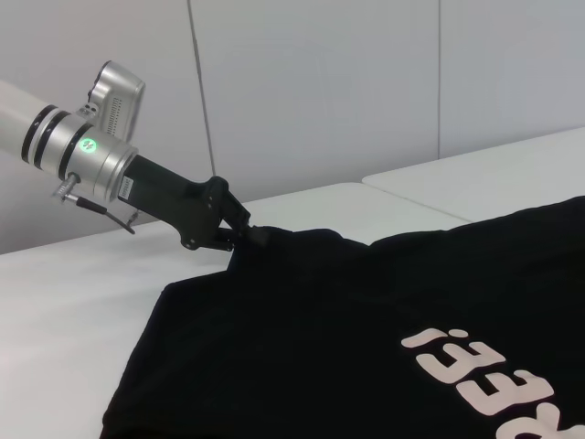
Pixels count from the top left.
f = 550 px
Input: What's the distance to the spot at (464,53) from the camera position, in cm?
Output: 90.5 centimetres.
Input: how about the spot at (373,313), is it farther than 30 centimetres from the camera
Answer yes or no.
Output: Yes.
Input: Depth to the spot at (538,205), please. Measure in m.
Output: 0.658 metres.
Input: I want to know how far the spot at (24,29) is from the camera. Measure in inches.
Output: 26.4 inches.
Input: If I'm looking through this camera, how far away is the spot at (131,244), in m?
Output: 0.659 metres.
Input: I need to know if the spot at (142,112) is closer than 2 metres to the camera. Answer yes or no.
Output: Yes.
